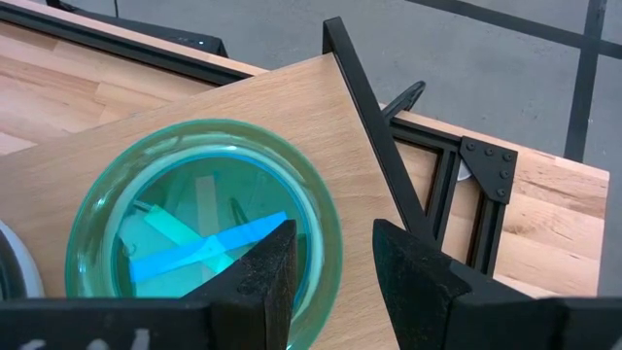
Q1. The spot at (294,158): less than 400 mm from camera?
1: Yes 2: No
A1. 1

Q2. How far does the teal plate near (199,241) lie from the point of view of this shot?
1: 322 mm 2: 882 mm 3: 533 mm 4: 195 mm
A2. 4

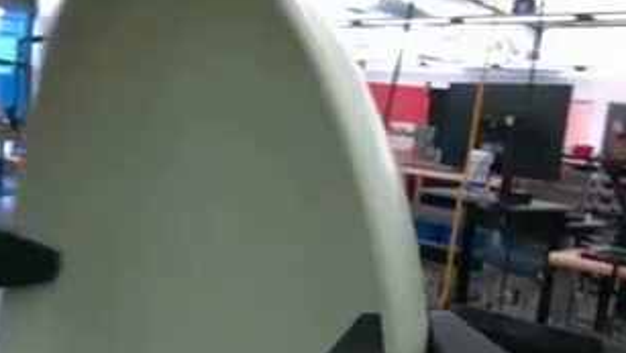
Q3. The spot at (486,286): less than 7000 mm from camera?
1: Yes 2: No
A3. 1

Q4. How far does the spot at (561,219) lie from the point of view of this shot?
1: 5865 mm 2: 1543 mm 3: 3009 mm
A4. 3

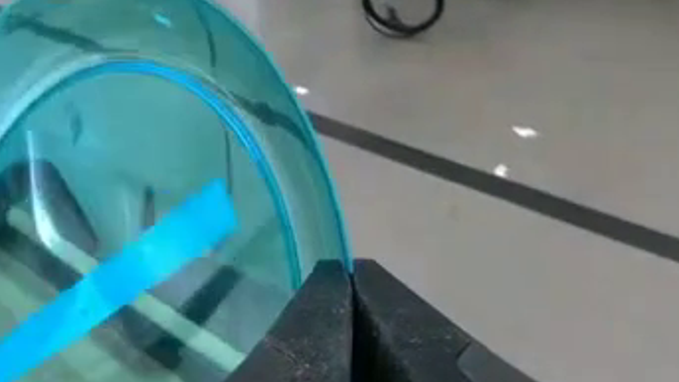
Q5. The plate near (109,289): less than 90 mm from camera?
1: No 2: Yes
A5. 1

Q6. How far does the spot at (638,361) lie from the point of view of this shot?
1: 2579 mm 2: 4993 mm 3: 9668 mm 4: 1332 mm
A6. 4

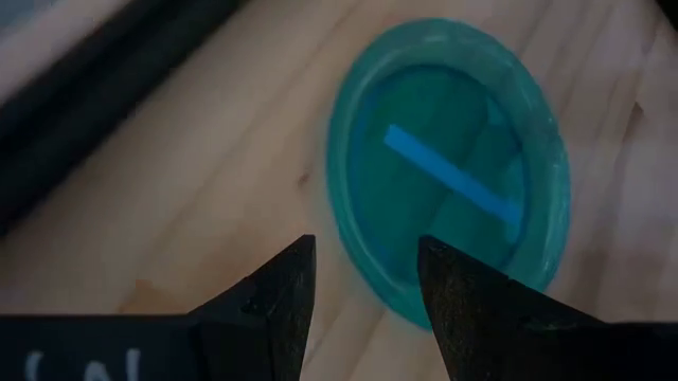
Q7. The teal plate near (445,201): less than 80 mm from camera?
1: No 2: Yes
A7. 1

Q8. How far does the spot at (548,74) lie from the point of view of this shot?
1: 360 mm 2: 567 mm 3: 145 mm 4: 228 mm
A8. 4

